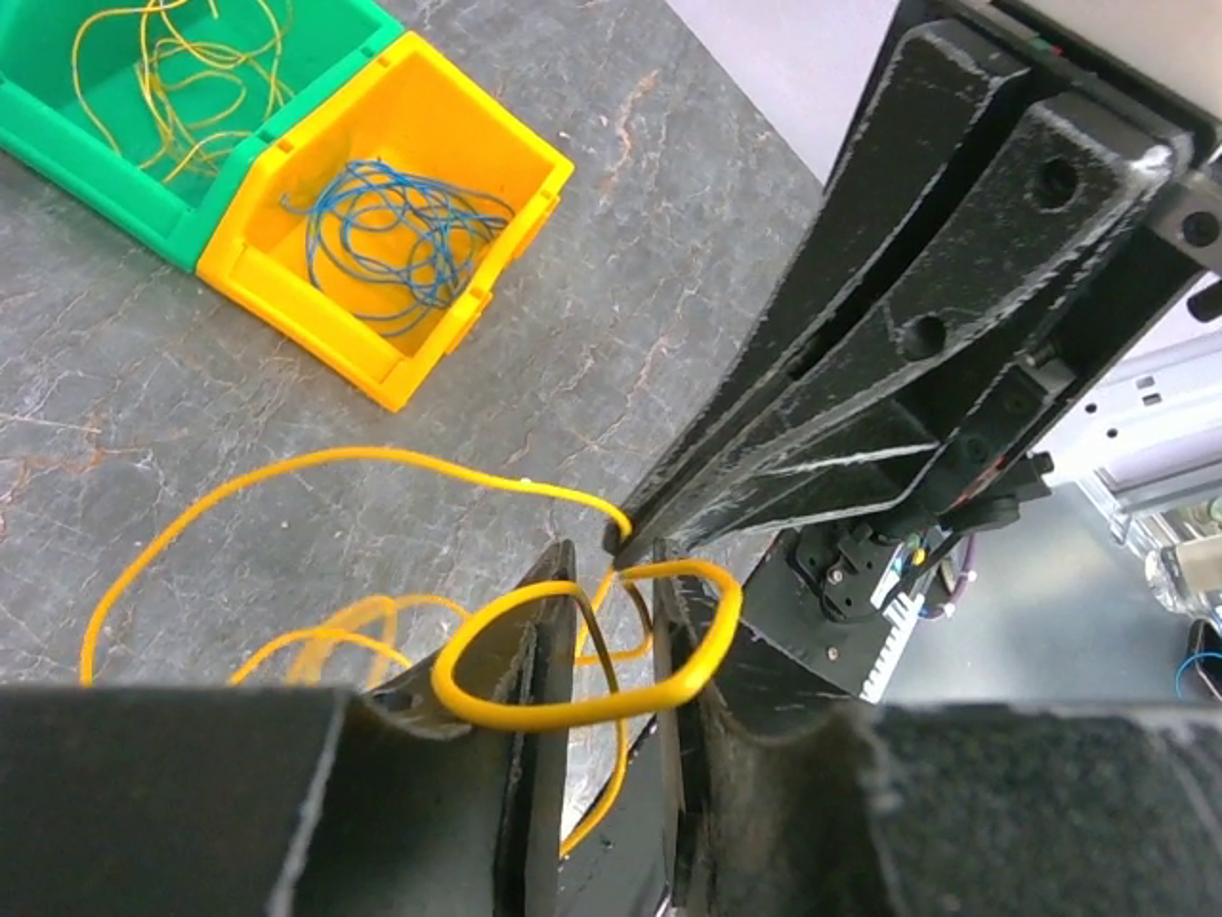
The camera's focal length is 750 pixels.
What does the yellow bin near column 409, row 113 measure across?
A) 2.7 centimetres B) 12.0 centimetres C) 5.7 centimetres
B) 12.0 centimetres

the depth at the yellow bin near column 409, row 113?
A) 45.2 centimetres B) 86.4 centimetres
A) 45.2 centimetres

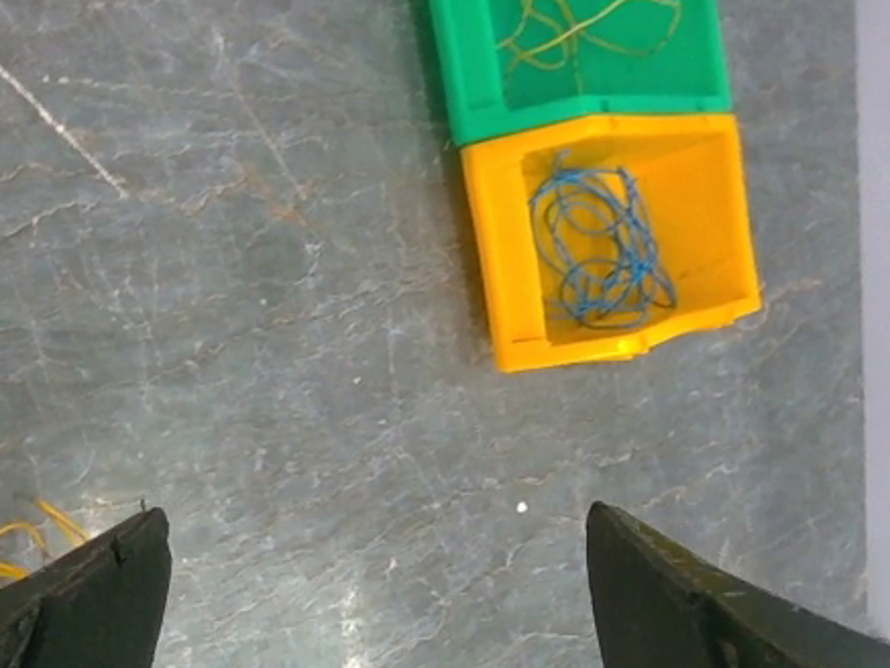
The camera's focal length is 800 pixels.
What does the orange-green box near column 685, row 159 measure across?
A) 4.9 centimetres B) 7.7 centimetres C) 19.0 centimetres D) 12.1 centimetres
D) 12.1 centimetres

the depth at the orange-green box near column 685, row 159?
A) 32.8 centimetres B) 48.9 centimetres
B) 48.9 centimetres

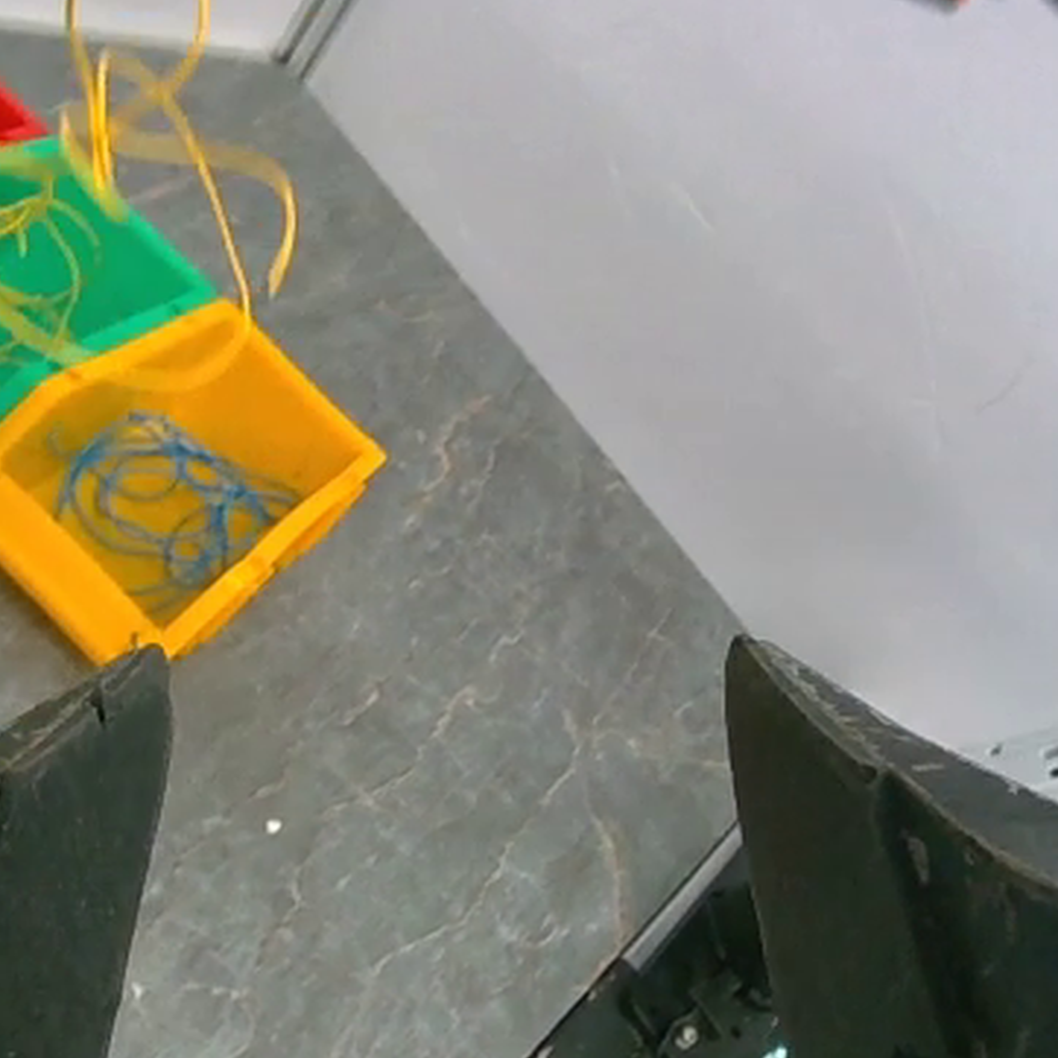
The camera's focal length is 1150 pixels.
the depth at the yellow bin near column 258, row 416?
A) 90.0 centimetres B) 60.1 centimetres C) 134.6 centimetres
B) 60.1 centimetres

